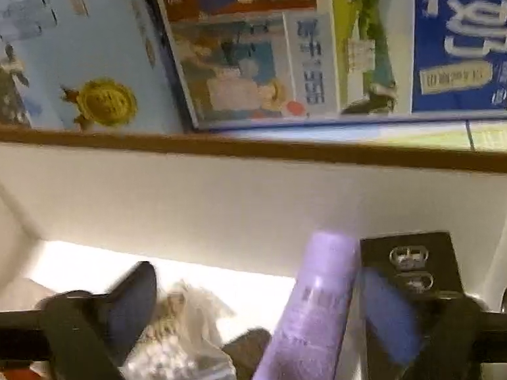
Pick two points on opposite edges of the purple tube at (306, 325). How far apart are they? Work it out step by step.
Physical size ≈ 3.3 cm
Edge pixels: (281, 315), (342, 341)
Size in pixels = √((342 − 281)² + (341 − 315)²) = 66 px
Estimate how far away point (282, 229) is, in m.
0.261
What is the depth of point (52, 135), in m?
0.261
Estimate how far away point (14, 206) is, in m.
0.331
